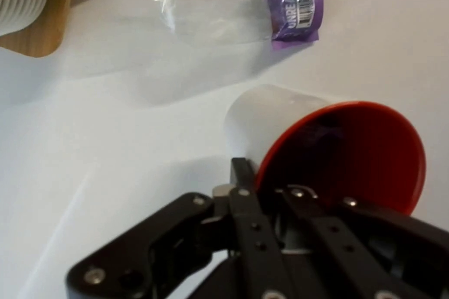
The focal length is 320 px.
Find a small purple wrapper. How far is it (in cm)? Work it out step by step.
Pixel: (297, 15)
Opposite edges: (270, 14), (323, 14)
Apparent size = 323 - 270 = 53 px
True size ≈ 4.2 cm
Distance = focal length · true size / apparent size = 320 · 4.2 / 53 = 25.4 cm
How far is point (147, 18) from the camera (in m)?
0.276
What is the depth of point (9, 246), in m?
0.368
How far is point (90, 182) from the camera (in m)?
0.340
